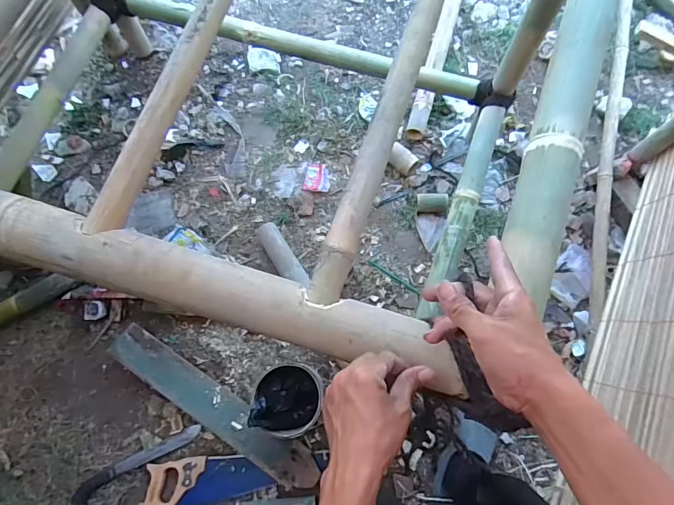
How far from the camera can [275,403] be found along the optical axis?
110.3 centimetres

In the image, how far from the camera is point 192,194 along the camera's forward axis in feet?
4.82

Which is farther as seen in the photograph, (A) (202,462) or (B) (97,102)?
(B) (97,102)

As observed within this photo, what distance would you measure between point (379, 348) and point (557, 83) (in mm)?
423

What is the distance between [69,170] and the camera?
151.5 cm

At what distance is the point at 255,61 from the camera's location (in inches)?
60.81

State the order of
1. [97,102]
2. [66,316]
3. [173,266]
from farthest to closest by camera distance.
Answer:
1. [97,102]
2. [66,316]
3. [173,266]

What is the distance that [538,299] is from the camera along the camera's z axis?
466 mm

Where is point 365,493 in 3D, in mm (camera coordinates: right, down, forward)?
(24, 202, 347)

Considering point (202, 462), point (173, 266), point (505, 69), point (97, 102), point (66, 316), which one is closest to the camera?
point (173, 266)

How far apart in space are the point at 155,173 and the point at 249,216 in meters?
0.38

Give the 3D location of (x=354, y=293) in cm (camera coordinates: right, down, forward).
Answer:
(5.8, 13.3, 134.2)

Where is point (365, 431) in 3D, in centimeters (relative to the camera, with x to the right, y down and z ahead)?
(2.5, 16.0, 37.0)

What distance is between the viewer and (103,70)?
1601 mm

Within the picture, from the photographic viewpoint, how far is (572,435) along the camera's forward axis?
11.97 inches

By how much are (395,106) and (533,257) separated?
264 millimetres

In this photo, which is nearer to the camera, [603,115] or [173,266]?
[173,266]

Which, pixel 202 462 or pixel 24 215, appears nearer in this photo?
pixel 24 215

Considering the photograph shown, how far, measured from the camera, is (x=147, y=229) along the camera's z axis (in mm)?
1398

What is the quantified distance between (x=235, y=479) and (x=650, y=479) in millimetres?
1170

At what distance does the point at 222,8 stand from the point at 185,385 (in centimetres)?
98.4

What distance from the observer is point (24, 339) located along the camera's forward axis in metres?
1.31

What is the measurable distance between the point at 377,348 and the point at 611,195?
3.841ft
